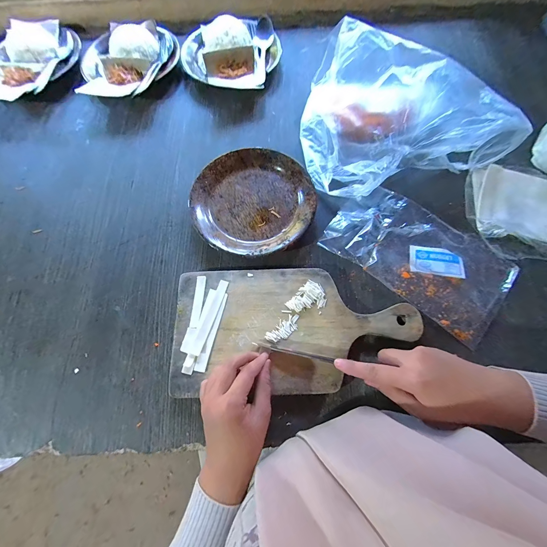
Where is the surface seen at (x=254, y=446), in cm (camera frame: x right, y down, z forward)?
(-1.9, 17.7, 26.7)

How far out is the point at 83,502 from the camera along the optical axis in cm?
108.4

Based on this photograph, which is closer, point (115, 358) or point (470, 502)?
point (470, 502)

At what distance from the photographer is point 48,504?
1.091 m

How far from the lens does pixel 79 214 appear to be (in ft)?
1.372

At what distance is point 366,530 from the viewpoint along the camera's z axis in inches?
6.84

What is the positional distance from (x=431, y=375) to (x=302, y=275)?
181 mm

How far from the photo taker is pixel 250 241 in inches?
14.95

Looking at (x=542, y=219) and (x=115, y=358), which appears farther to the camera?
(x=542, y=219)

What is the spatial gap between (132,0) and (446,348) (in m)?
0.868

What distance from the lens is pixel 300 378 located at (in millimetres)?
316

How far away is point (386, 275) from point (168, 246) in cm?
32.0

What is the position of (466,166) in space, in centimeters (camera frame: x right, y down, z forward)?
(30.7, -17.1, 41.4)

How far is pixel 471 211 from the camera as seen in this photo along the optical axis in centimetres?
39.2

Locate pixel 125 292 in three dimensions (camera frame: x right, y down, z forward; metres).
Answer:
(-0.211, 0.027, 0.372)

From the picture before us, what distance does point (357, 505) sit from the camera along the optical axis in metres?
0.189

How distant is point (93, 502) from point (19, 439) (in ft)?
3.727

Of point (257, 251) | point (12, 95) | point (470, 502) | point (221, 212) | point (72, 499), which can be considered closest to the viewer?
point (470, 502)

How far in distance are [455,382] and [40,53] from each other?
2.897 ft

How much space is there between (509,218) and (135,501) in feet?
5.106

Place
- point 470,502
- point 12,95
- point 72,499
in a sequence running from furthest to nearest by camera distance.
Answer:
point 72,499
point 12,95
point 470,502

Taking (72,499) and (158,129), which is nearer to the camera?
(158,129)

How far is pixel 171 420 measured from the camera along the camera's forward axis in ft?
1.038
